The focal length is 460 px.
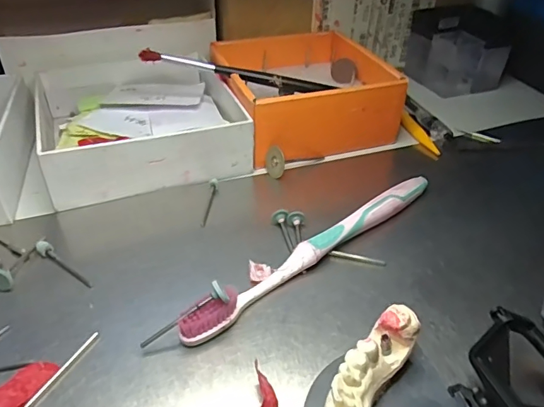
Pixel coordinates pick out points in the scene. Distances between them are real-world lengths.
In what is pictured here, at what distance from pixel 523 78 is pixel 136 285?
0.423 meters

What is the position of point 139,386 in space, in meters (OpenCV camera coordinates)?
(-0.055, 0.076, 0.191)

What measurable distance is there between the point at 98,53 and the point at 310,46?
7.04 inches

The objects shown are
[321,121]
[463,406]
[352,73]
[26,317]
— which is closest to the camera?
[463,406]

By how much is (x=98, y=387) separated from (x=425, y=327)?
0.482 feet

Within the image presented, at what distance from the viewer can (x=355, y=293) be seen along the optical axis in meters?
0.232

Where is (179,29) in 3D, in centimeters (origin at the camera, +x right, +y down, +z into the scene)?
(-7.8, -14.8, 38.9)

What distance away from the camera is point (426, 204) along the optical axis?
11.50 inches

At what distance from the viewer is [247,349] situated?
0.204 m

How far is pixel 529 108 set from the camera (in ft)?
1.423

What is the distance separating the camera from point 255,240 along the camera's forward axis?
26.6cm

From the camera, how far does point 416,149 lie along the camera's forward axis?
1.180 feet

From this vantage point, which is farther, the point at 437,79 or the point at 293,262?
the point at 437,79

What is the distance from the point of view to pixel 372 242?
26.1 centimetres

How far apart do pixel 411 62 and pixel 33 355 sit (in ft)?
1.344

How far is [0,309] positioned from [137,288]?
65 millimetres

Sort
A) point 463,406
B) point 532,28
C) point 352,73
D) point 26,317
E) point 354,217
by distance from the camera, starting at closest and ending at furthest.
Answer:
point 463,406, point 26,317, point 354,217, point 352,73, point 532,28

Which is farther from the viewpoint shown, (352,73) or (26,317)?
(352,73)

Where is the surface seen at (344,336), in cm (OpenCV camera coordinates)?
(3.3, 6.1, 21.1)

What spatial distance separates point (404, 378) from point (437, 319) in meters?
0.047

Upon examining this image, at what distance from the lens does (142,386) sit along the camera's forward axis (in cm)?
19.1

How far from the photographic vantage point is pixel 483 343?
0.184 m
